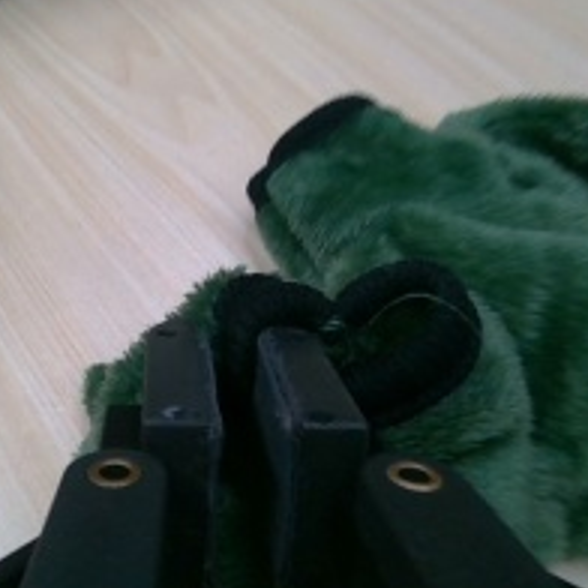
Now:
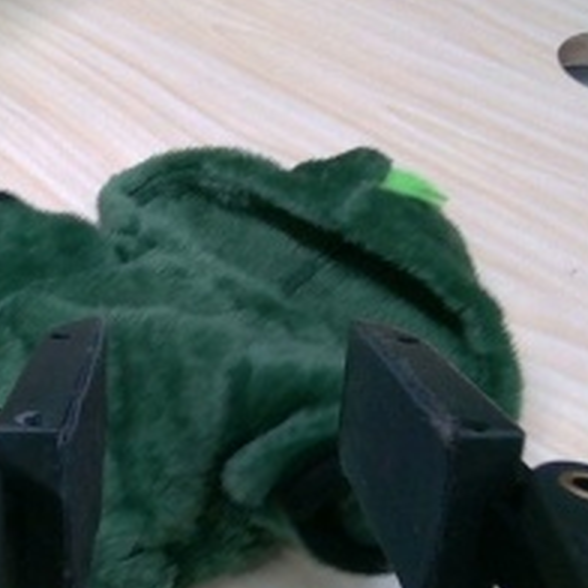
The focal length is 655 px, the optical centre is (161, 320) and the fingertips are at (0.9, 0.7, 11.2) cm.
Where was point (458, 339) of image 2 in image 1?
out of view
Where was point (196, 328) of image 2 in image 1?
out of view
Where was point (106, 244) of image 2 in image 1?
[494, 171]
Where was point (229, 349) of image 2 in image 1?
out of view
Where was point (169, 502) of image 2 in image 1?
out of view
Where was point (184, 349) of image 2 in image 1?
out of view
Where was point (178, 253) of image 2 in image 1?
[569, 198]
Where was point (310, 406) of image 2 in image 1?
out of view
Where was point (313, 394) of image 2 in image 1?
out of view
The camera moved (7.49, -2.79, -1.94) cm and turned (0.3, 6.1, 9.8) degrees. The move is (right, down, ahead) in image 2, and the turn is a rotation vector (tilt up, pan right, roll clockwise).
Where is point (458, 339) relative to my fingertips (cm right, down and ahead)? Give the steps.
Same point in image 1: out of view, so can't triangulate
Estimated depth ≈ 19.3 cm
Right of the camera = (x - centre x) × depth / focal length = (458 - 161) × 19.3 / 655 = 8.8 cm
Down from the camera = (y - centre y) × depth / focal length = (339 - 320) × 19.3 / 655 = 0.6 cm
Offset = (right, down, depth) - fingertips = (8.8, 0.6, 19.3) - (0.9, 0.7, 11.2) = (7.9, -0.1, 8.1) cm
Between the fingers? no
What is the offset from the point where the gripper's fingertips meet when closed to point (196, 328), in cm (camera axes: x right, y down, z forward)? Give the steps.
Same point in image 1: out of view, so can't triangulate
Estimated depth ≈ 16.1 cm
Right of the camera = (x - centre x) × depth / focal length = (196 - 161) × 16.1 / 655 = 0.9 cm
Down from the camera = (y - centre y) × depth / focal length = (328 - 320) × 16.1 / 655 = 0.2 cm
Offset = (right, down, depth) - fingertips = (0.9, 0.2, 16.1) - (0.9, 0.7, 11.2) = (0.0, -0.5, 4.9) cm
Between the fingers? no
